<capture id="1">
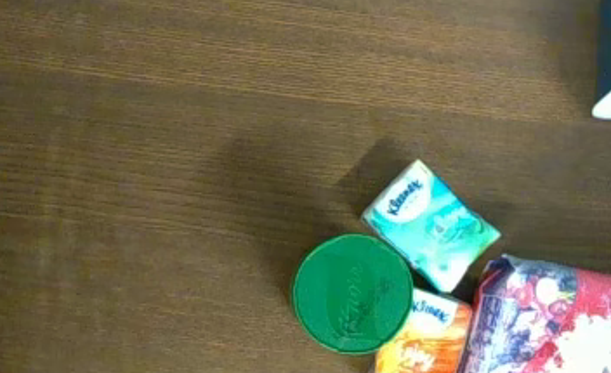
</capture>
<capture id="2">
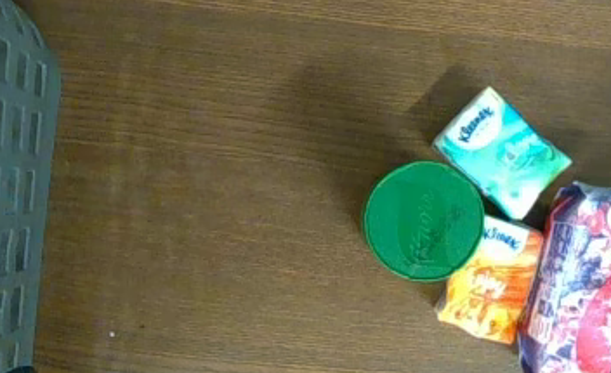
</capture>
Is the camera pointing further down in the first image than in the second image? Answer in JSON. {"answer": "no"}
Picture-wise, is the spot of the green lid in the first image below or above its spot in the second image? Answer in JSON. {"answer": "below"}
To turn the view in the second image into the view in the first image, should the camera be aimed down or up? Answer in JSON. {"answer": "up"}
